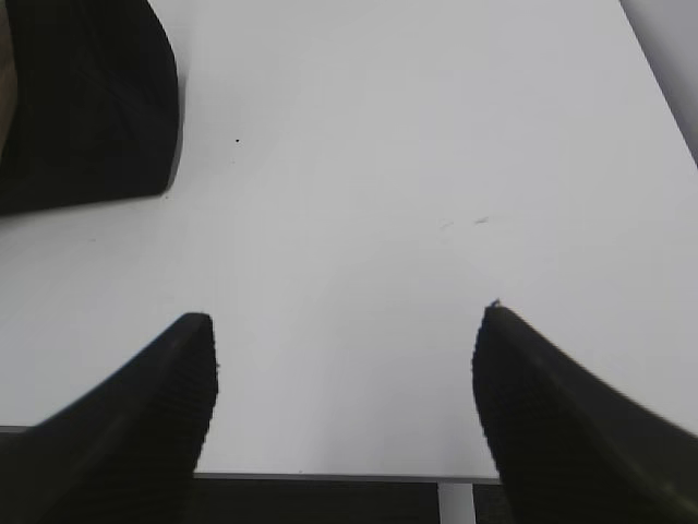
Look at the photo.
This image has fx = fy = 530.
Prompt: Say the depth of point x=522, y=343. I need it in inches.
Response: 3.9 in

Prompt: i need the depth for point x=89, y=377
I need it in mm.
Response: 349 mm

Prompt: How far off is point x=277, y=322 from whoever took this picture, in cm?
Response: 36.6 cm

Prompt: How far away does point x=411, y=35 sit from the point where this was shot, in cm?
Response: 52.6 cm

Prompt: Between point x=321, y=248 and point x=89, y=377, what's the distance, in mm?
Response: 175 mm

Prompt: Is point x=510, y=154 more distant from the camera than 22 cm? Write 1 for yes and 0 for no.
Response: 1

